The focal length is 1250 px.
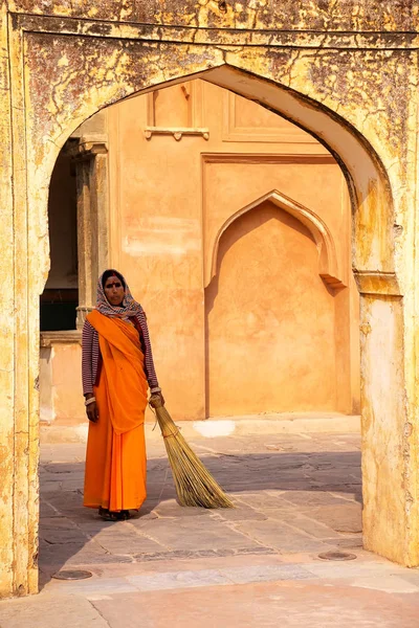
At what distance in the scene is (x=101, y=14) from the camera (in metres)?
6.23

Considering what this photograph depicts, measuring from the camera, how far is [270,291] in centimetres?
1337

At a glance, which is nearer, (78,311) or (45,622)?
(45,622)

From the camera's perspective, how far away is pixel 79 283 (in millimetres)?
13000

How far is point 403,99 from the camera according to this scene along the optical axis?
263 inches

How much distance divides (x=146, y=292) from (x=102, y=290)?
3.88 m

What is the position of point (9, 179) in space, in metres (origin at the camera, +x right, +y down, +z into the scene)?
(-0.96, -0.65, 6.02)

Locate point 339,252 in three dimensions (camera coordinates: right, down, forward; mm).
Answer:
(1378, -648, 13242)

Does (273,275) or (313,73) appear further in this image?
(273,275)

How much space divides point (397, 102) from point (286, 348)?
687 centimetres

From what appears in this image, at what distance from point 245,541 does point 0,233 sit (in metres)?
2.61

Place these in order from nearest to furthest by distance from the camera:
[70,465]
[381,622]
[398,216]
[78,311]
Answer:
[381,622] → [398,216] → [70,465] → [78,311]

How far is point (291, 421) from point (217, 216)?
2.24m

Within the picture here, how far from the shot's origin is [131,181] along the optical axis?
1237 centimetres

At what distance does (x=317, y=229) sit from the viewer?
43.4ft

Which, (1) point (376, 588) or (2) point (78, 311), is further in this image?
(2) point (78, 311)

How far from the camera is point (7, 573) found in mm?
6090

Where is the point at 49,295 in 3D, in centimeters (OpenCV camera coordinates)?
(-184, -21, 1445)

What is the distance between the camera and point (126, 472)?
833 cm

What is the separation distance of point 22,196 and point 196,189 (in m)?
6.56

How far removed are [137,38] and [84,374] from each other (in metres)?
2.90

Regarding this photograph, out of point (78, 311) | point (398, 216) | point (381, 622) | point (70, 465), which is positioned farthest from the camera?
point (78, 311)

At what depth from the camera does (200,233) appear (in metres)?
12.6
